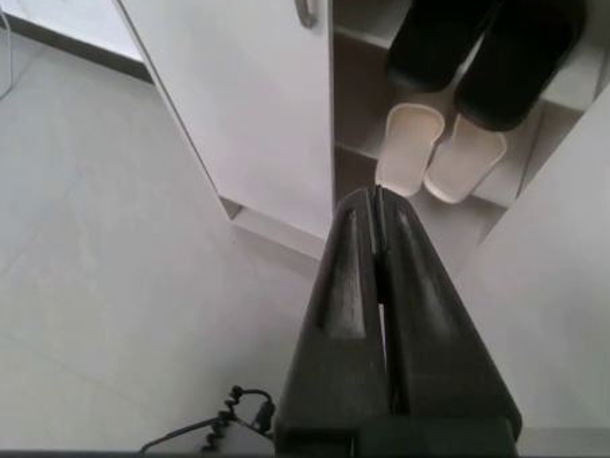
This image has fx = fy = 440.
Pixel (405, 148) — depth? The range from the camera to pixel (405, 148) is 28.3 inches.
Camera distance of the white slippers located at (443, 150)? Measured from the camera, the white slippers located at (443, 150) is 27.9 inches away.
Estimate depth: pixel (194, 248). Along the camera's viewing axis, pixel (194, 248) is 44.5 inches out.
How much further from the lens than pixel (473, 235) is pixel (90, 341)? The extra depth of pixel (90, 341) over pixel (473, 235) is 7.9 inches.
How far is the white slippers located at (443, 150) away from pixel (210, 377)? The 3D distance between the white slippers located at (443, 150) and pixel (210, 377) comes to 28.0 inches.
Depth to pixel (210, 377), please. The estimated depth of pixel (210, 377) from the camera is 40.0 inches.
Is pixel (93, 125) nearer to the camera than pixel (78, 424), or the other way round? Of pixel (78, 424) and pixel (93, 125), the shallower in depth is pixel (78, 424).
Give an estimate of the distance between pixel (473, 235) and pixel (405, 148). The distance from pixel (473, 235) to pixel (405, 148) is 11.4 inches.
